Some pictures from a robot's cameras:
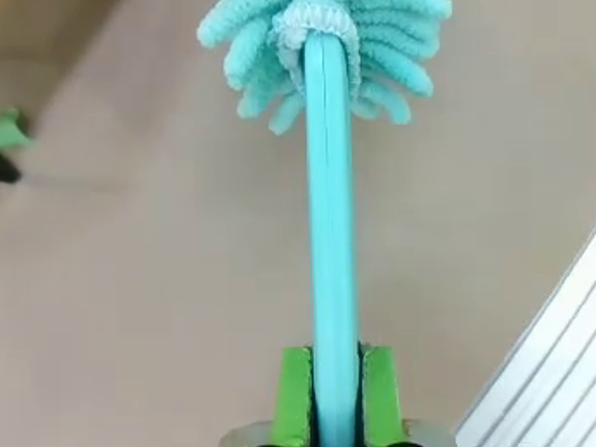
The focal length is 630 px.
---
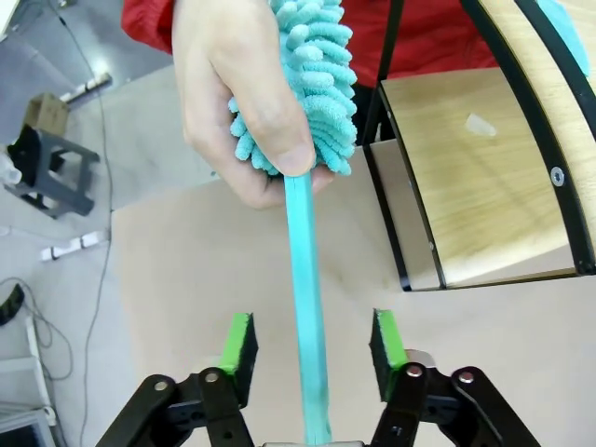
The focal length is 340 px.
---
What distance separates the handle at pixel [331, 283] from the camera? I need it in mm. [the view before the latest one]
The camera is 128 mm from the handle at pixel [331, 283].
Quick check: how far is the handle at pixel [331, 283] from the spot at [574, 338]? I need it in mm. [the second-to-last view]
535 mm or so.
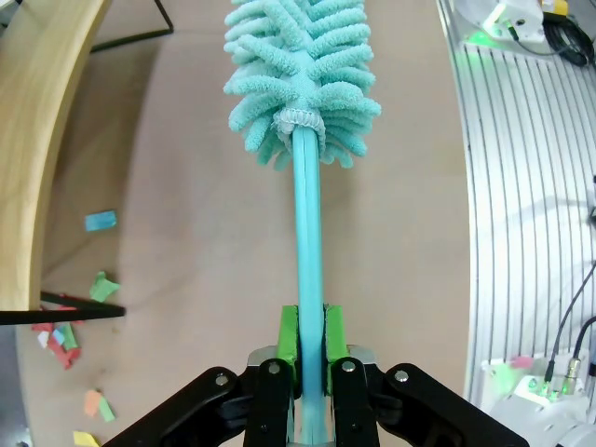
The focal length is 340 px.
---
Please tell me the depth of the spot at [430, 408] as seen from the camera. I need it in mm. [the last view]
I'd estimate 84 mm.
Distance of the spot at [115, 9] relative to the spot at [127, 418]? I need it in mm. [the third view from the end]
I'd say 330 mm.
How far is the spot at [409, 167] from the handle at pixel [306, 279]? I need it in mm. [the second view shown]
Roughly 193 mm.
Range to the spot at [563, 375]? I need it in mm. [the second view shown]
Its depth is about 368 mm.
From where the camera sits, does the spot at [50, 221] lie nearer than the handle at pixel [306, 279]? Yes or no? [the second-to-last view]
no
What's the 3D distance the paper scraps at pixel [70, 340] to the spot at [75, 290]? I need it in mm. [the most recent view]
Best guess: 68 mm.
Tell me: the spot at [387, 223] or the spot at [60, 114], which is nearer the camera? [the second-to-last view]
The spot at [387, 223] sits closer.
